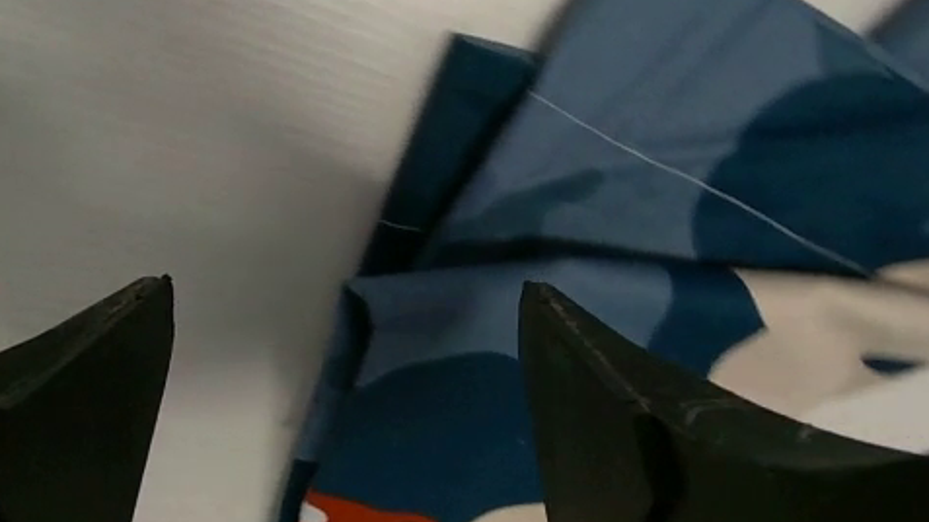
How much farther forward along the gripper's axis is the cloth located at (766, 193) than the fingertips?

approx. 5.0 cm

What's the sideways correction so the jaws line up with the cloth located at (766, 193)?

right by 11.0 cm

